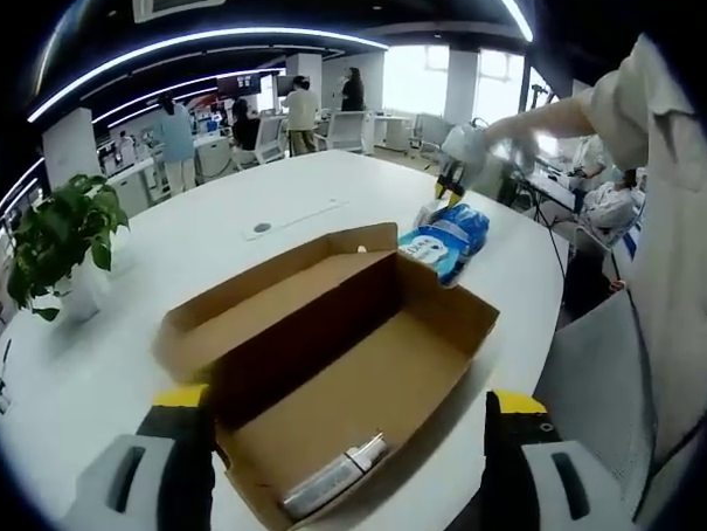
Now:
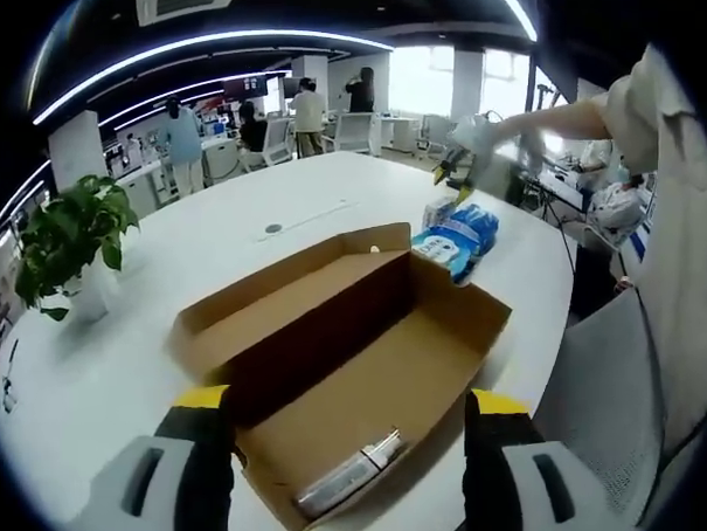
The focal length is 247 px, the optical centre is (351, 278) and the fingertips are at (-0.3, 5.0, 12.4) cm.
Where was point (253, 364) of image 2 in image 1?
[239, 364]
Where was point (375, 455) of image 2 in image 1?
[359, 458]
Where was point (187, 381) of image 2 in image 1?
[171, 381]
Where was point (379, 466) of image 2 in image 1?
[363, 468]
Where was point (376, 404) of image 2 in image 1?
[361, 405]
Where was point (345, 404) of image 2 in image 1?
[330, 405]
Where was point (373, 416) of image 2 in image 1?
[358, 418]
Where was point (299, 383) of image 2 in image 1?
[286, 383]
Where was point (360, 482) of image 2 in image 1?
[344, 485]
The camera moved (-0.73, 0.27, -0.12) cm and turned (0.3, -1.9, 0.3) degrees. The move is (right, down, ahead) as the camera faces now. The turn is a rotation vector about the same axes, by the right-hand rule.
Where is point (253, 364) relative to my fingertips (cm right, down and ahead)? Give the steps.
Same point in image 1: (239, 364)
Lens distortion: too large to triangulate
Depth by eye ≈ 21.0 cm
Right of the camera ≈ -9.4 cm
Down from the camera ≈ 8.1 cm
From the fingertips = (right, down, depth) - fingertips = (-9.4, 8.1, 21.0) - (-0.3, 5.0, 12.4) = (-9.1, 3.1, 8.6) cm
Between the fingers? no
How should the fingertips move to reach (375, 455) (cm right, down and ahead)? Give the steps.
Same point in image 1: (359, 458)
Lens distortion: too large to triangulate
Depth by eye ≈ 18.0 cm
Right of the camera ≈ 2.1 cm
Down from the camera ≈ 15.9 cm
From the fingertips = (right, down, depth) - fingertips = (2.1, 15.9, 18.0) - (-0.3, 5.0, 12.4) = (2.4, 10.9, 5.6) cm
Between the fingers? no
